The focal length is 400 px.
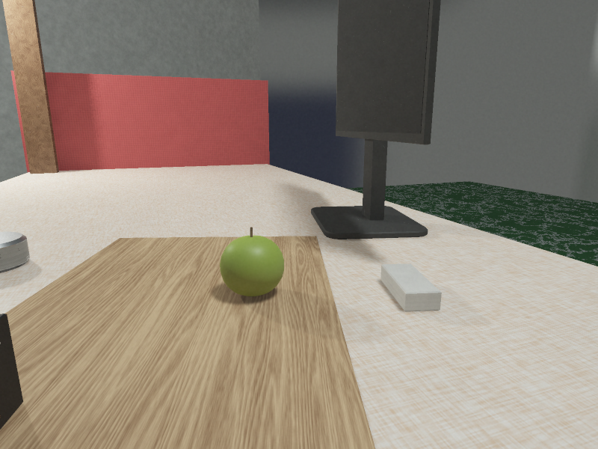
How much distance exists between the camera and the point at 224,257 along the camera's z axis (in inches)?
15.46

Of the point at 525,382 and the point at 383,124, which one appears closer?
the point at 525,382

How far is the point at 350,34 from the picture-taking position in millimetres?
766

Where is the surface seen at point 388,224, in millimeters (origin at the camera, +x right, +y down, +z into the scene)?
(150, 1, 670)

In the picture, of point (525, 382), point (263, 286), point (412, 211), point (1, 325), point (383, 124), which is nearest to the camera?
point (1, 325)

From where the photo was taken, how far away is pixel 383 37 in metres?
0.57

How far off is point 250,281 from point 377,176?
0.38m

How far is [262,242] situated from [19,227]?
550 mm

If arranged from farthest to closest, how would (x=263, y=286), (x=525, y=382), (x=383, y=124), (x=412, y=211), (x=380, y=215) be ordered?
(x=412, y=211)
(x=380, y=215)
(x=383, y=124)
(x=263, y=286)
(x=525, y=382)

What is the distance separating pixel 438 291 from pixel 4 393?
1.097 feet

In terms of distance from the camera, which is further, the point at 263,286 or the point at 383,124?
the point at 383,124

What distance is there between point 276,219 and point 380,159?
0.728 feet

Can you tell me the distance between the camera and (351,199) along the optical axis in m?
0.97

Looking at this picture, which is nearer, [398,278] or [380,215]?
[398,278]

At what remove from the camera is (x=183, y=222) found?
0.73 metres

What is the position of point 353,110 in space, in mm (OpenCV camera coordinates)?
(104, -218, 764)

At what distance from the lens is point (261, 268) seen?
0.38 meters

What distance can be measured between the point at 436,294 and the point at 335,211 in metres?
0.42

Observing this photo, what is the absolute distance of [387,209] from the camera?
0.79 metres

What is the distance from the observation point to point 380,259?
52.6 centimetres

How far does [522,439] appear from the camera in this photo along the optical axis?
0.726ft

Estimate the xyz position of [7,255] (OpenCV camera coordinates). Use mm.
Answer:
(-350, 37, 480)

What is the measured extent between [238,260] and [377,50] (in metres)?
0.41
